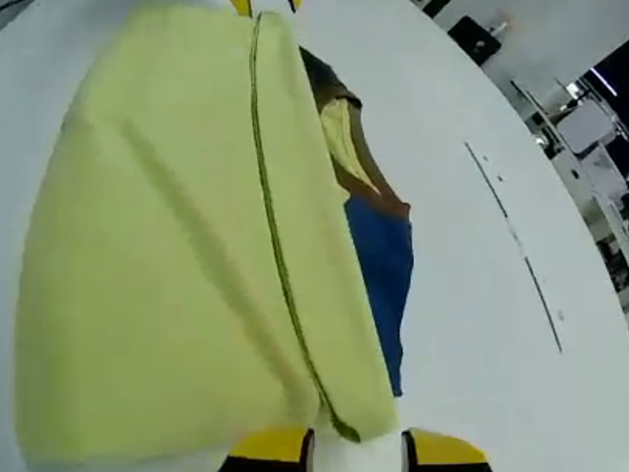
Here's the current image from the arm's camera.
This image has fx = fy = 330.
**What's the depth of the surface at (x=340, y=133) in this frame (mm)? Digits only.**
232

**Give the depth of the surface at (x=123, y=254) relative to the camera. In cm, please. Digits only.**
11.7

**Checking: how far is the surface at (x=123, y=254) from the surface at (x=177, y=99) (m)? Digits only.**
0.108

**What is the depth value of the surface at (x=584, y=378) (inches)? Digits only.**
10.3

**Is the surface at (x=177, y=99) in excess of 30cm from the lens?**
No.

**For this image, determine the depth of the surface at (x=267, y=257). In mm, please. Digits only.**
149

